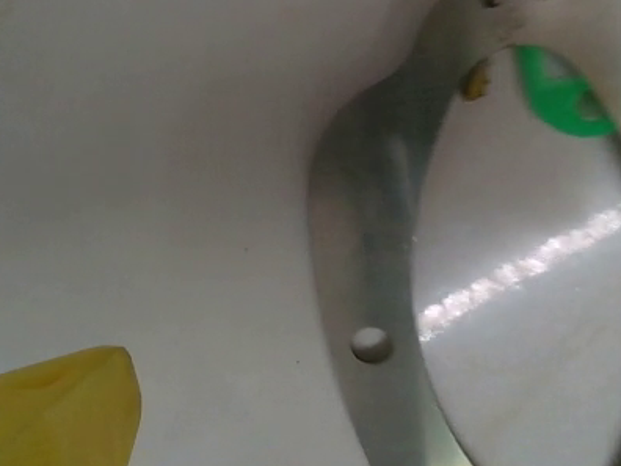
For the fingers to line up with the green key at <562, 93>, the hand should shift 3.2 centimeters to the right.
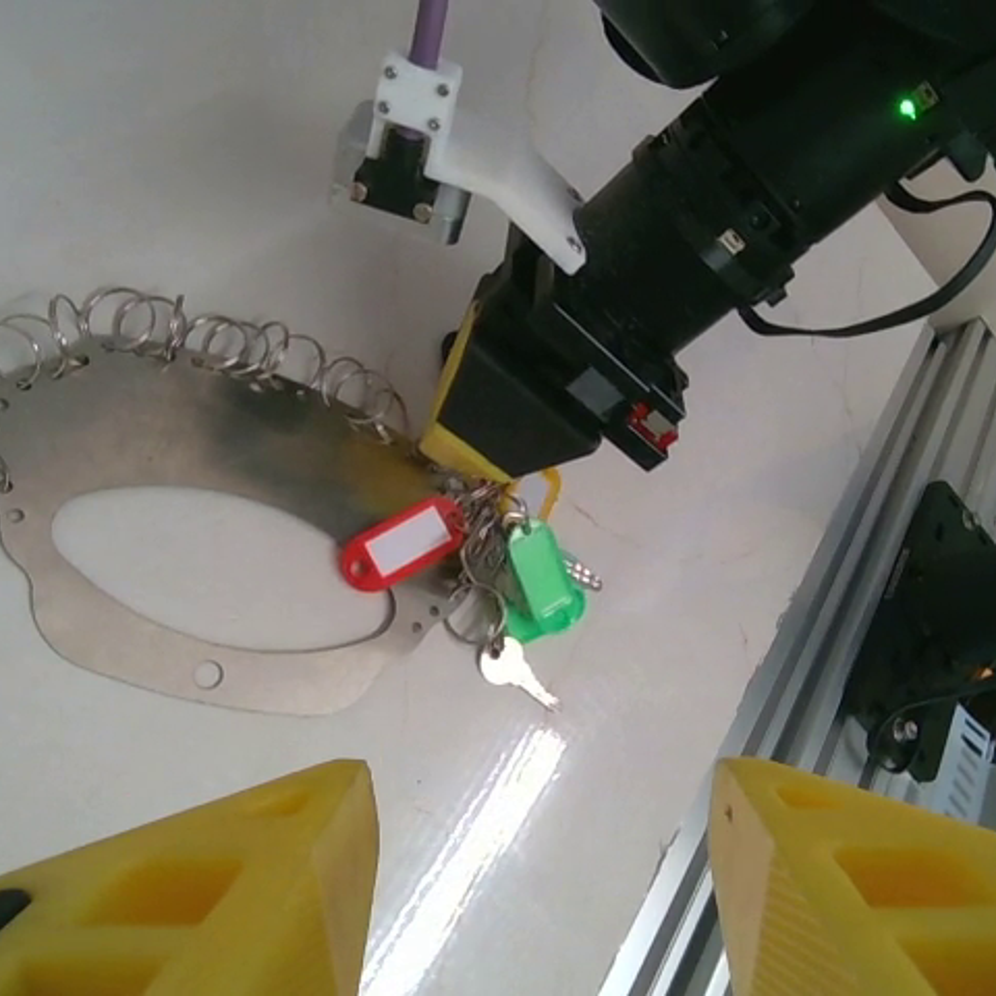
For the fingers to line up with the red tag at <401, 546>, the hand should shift 5.1 centimeters to the left.
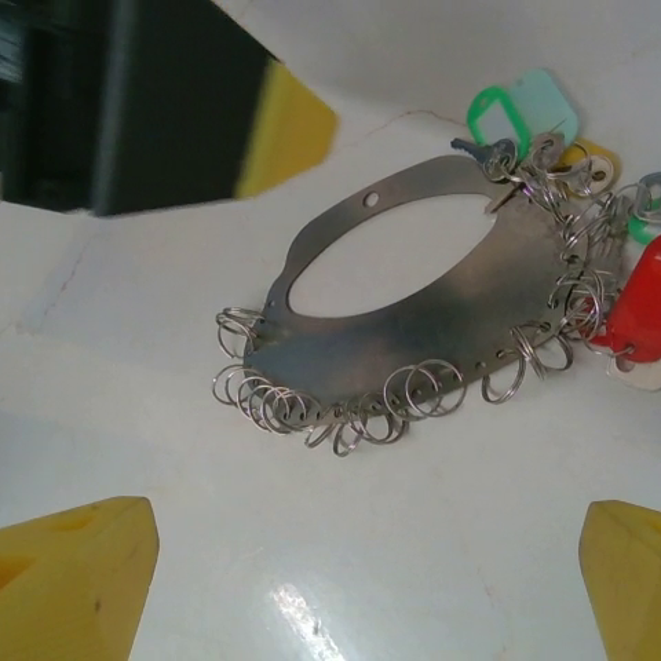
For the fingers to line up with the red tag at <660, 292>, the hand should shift 9.8 centimeters to the right.
